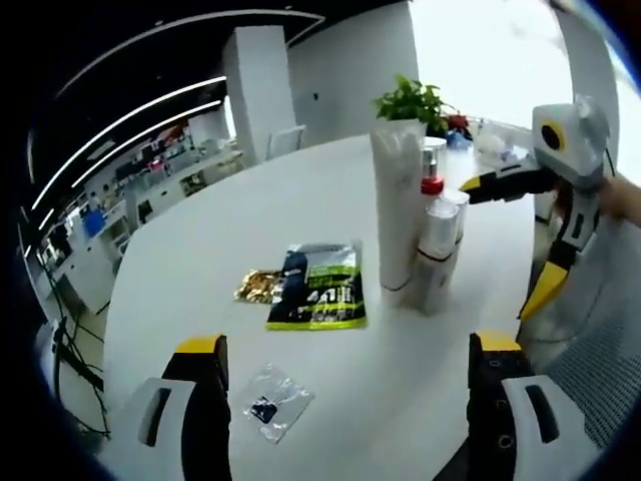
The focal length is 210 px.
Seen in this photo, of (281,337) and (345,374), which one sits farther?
(281,337)

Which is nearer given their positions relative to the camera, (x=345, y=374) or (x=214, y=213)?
(x=345, y=374)

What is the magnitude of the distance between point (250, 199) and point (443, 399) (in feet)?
2.070

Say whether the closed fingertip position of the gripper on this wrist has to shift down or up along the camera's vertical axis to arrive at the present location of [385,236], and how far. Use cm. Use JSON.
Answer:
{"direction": "up", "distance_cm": 5.9}

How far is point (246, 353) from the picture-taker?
19.9 centimetres

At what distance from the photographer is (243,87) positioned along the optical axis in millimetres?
1794

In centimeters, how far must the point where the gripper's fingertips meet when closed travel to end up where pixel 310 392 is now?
9.5

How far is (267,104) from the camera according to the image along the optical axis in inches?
83.81

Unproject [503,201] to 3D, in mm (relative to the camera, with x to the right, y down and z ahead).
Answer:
(393, -109, 399)

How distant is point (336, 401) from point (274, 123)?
2920 mm

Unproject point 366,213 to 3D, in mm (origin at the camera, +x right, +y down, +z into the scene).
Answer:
(48, -64, 410)

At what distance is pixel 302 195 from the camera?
0.530 m

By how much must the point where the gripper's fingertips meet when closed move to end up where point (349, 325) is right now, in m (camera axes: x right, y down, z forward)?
(0.010, 0.034, 0.093)

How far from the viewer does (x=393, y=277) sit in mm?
200

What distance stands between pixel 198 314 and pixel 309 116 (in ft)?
10.925

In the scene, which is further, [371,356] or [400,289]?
[400,289]

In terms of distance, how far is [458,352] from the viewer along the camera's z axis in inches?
6.65

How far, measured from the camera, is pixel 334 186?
0.552 meters

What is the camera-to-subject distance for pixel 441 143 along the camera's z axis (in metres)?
0.162

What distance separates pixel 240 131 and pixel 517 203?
2945mm

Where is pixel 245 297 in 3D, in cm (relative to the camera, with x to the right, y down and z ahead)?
(-13.3, 7.0, 26.9)

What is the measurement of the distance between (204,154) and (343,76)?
10.845ft

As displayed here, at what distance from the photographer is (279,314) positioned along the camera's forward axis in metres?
0.241

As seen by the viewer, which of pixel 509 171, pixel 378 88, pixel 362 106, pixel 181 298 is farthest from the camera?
pixel 362 106

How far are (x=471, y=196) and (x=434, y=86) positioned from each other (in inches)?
39.11

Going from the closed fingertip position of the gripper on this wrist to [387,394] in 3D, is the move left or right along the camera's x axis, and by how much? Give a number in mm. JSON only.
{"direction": "right", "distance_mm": 43}

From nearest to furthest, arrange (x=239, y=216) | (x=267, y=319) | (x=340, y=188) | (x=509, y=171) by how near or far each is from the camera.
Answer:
(x=509, y=171) < (x=267, y=319) < (x=239, y=216) < (x=340, y=188)
